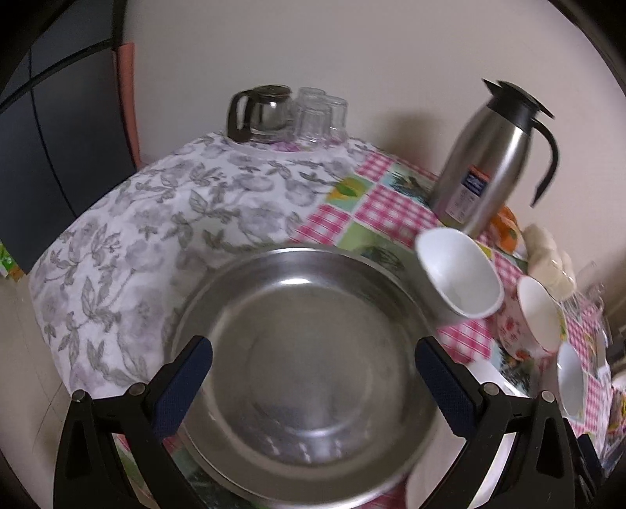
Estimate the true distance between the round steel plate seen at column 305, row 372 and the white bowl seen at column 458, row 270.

8.6 inches

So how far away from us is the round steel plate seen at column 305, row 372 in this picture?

7.7 inches

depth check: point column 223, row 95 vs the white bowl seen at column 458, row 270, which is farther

Point column 223, row 95

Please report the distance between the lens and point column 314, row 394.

7.2 inches

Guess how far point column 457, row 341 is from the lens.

9.1 inches

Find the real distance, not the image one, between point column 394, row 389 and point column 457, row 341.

4.1 inches

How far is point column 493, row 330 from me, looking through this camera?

9.6 inches

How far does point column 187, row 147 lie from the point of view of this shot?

15.8 inches

